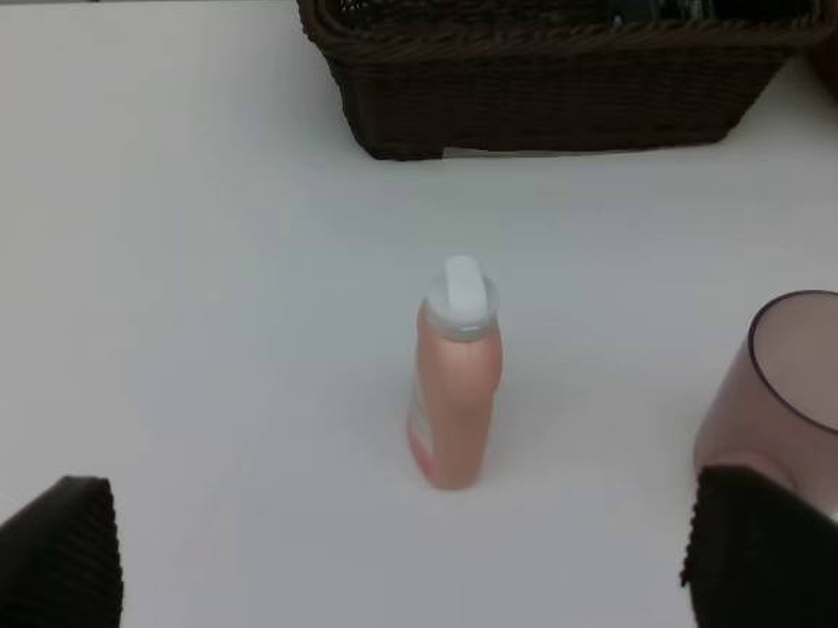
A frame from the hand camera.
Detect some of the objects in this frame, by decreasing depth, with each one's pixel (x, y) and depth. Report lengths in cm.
pink bottle: [459, 353], 33.7 cm
pink cup: [774, 413], 33.0 cm

